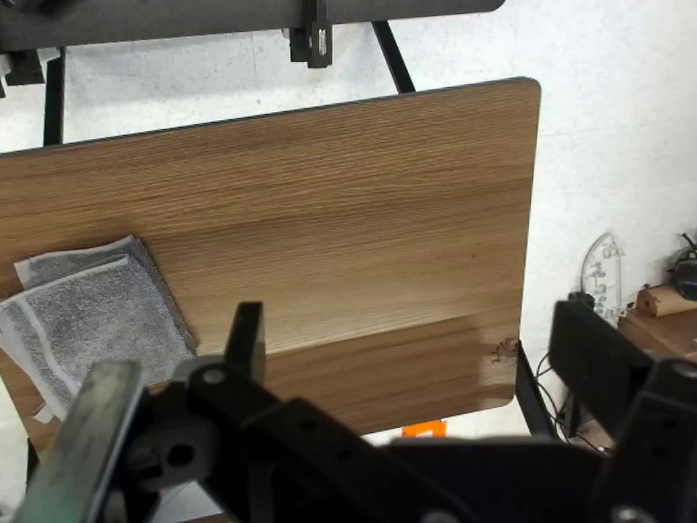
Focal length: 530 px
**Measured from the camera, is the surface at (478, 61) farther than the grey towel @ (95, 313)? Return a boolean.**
true

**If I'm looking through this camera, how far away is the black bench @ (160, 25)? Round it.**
43cm

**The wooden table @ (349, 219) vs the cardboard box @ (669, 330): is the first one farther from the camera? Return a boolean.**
false

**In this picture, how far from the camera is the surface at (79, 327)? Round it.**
53cm

